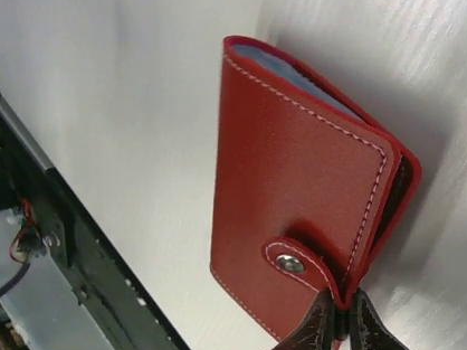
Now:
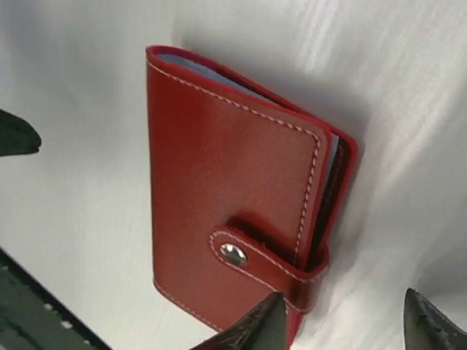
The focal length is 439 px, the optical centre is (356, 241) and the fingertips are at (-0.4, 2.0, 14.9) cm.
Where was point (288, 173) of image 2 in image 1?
[351, 187]
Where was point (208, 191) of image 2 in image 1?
[269, 196]
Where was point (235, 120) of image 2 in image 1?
[303, 125]
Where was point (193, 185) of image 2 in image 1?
[256, 187]
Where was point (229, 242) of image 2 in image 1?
[287, 253]
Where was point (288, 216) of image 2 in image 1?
[346, 232]
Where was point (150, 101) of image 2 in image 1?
[222, 95]
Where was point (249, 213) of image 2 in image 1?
[307, 224]
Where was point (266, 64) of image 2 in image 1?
[353, 62]
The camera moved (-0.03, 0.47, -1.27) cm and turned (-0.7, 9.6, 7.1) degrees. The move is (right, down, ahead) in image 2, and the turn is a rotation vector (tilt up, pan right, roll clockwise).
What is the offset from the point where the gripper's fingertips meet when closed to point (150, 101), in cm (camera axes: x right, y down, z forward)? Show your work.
In image 1: (222, 95)
Lens distortion: too large to triangulate
Depth: about 14.5 cm
Right of the camera = (x - centre x) * depth / focal length = (150 - 356) * 14.5 / 439 = -6.8 cm
Down from the camera = (y - centre y) * depth / focal length = (101 - 241) * 14.5 / 439 = -4.6 cm
Offset = (right, down, depth) - fingertips = (-6.8, -4.6, 14.5) - (-0.4, 2.0, 14.9) = (-6.4, -6.6, -0.4) cm
Between the fingers? no
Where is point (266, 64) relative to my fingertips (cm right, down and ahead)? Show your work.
In image 1: (353, 62)
Lens distortion: too large to triangulate
Depth: about 14.0 cm
Right of the camera = (x - centre x) * depth / focal length = (266 - 356) * 14.0 / 439 = -2.9 cm
Down from the camera = (y - centre y) * depth / focal length = (64 - 241) * 14.0 / 439 = -5.6 cm
Offset = (right, down, depth) - fingertips = (-2.9, -5.6, 14.0) - (-0.4, 2.0, 14.9) = (-2.5, -7.6, -0.9) cm
Between the fingers? no
